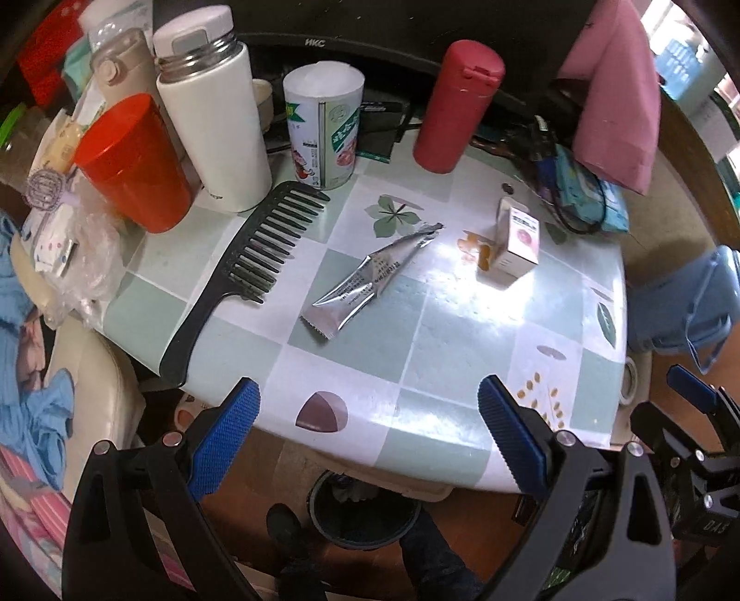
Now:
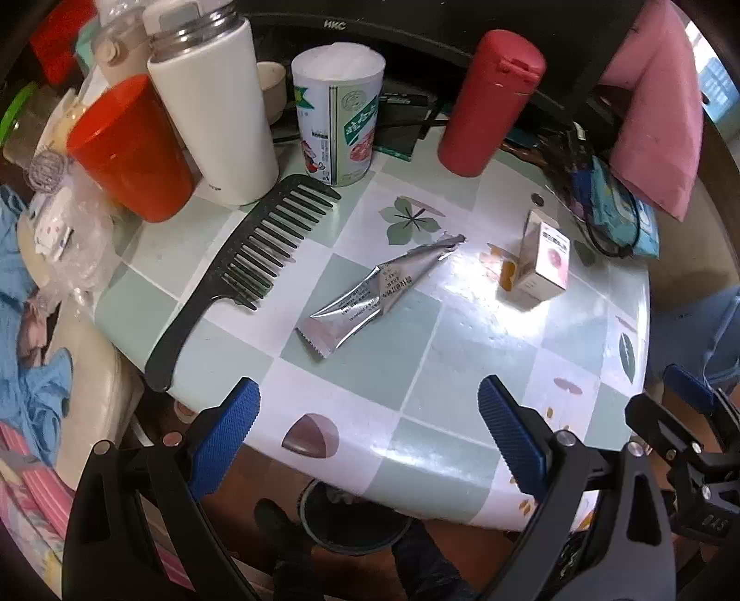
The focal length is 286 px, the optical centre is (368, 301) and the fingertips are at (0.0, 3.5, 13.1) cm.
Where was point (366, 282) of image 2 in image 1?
[359, 270]
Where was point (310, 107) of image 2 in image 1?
[301, 121]
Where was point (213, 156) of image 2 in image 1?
[215, 168]
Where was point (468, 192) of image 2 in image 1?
[443, 186]
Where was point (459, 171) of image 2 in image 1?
[433, 169]
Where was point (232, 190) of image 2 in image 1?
[232, 197]
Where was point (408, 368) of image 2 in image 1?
[403, 344]
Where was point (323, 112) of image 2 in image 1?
[313, 125]
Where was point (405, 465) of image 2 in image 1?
[410, 433]
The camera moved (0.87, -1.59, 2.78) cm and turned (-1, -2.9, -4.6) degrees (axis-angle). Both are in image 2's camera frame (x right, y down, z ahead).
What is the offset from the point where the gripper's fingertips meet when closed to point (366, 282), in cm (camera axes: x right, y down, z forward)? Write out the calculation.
Match in image 1: (359, 270)
Lens distortion: small
Corrected for the turn = (359, 270) rotated by (1, 2.9, 4.6) degrees = (376, 265)
Parallax in y = 265 - 282 = -17 px
Pixels from centre = 265 - 301 = -36 px
Depth = (focal length · move down - pixels from centre · move ahead) / parallax = (286 · (-1.59) - (-36) · 2.78) / (-17) = (-454.74 - (-100.08)) / (-17) = -354.66 / (-17) = 20.9 cm
Right of the camera = (x - centre x) · depth / focal length = (366 - 368) · 20.9 / 286 = -0.1 cm
Down from the camera = (y - centre y) · depth / focal length = (282 - 301) · 20.9 / 286 = -1.4 cm
From the fingertips = (right, down, depth) - fingertips = (-0.1, -1.4, 20.9) - (0.0, 3.5, 13.1) = (-0.1, -4.9, 7.8) cm
If I closed now, would that point be between the fingertips? no
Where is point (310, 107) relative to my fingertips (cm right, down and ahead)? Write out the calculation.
Match in image 1: (301, 121)
Lens distortion: too large to triangulate
Estimated depth ≈ 16.5 cm
Right of the camera ≈ -4.1 cm
Down from the camera ≈ -13.6 cm
From the fingertips = (right, down, depth) - fingertips = (-4.1, -13.6, 16.5) - (0.0, 3.5, 13.1) = (-4.1, -17.1, 3.4) cm
If I closed now, would that point be between the fingertips? no
